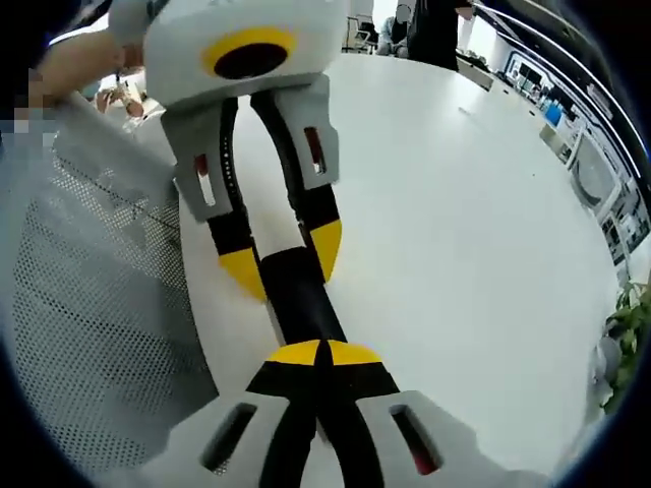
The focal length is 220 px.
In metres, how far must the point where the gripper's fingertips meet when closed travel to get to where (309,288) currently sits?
0.037

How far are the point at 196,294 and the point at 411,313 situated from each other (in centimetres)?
17.6

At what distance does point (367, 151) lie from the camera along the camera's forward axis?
23.9 centimetres

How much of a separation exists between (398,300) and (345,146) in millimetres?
187

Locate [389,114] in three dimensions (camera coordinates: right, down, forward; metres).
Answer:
(0.108, -0.214, 0.295)

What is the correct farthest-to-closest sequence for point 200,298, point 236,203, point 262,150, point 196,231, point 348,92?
1. point 348,92
2. point 262,150
3. point 196,231
4. point 200,298
5. point 236,203

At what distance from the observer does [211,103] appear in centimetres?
7.5

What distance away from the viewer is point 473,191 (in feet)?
0.722

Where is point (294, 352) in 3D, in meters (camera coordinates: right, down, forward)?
(-0.014, 0.051, 0.091)

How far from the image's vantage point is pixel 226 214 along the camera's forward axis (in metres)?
0.108

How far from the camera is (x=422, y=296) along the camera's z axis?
0.522ft

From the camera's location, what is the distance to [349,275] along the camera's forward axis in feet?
0.548

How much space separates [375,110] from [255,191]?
0.818 ft

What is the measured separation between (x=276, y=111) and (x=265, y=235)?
110 millimetres

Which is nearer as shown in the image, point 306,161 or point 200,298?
point 306,161

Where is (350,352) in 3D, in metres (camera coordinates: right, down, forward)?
(0.013, 0.051, 0.091)

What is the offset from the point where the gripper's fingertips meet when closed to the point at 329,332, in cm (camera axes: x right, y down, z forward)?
(-0.8, 0.2, 0.3)

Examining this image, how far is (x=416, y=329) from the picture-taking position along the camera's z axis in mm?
146

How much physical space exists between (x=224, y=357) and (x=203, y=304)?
46 mm

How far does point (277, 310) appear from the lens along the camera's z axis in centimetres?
14.1

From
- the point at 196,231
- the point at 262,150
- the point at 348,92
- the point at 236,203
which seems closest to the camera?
the point at 236,203

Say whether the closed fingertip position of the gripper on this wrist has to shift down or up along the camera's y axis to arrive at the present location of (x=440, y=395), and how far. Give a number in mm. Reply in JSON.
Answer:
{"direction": "down", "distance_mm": 65}

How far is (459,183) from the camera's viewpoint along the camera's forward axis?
225 millimetres

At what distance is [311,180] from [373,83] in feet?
1.400

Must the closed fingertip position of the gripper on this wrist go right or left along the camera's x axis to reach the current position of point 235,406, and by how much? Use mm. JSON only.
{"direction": "left", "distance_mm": 39}

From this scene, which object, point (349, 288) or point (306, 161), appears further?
point (349, 288)
